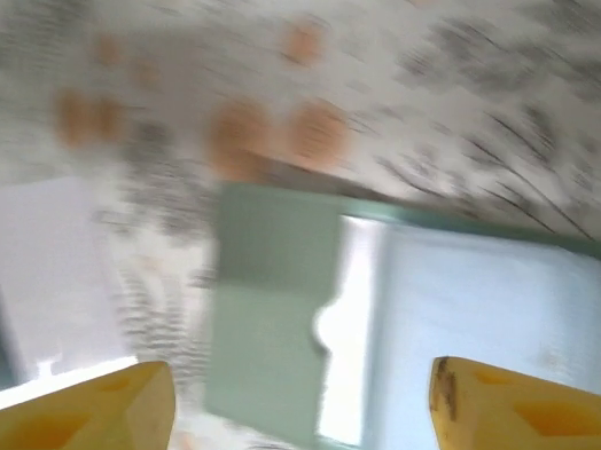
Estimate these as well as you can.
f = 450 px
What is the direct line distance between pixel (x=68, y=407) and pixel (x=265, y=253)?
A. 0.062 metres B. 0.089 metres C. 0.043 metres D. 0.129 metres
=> D.
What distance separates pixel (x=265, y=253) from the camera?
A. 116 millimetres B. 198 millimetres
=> B.
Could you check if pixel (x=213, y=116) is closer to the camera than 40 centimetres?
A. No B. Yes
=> B.
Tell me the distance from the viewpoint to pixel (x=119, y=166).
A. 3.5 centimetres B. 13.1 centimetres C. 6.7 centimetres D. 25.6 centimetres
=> D.
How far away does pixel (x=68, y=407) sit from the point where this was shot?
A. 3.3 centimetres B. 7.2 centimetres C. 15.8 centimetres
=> B.
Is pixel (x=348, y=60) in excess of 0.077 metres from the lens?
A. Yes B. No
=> A.
